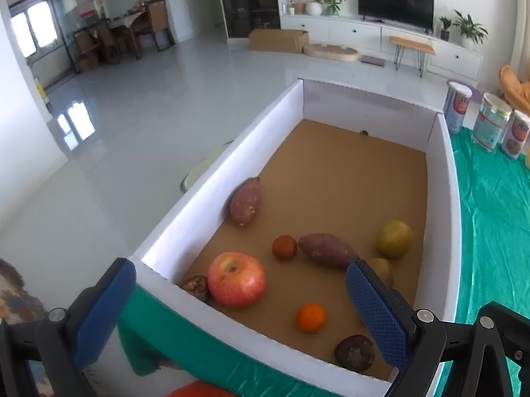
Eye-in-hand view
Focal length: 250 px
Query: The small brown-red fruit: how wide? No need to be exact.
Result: 0.03 metres.
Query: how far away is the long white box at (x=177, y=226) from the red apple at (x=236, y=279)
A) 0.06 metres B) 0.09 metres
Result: B)
